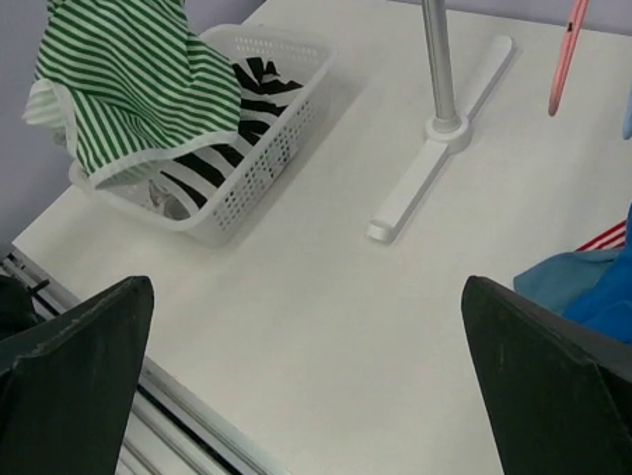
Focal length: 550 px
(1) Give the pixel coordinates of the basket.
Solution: <279, 145>
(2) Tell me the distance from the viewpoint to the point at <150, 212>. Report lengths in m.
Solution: It's 0.654 m away.
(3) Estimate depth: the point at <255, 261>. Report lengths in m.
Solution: The camera is 0.692 m from the point at <255, 261>.
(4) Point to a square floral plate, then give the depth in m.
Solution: I can't tell, because I don't see any square floral plate.
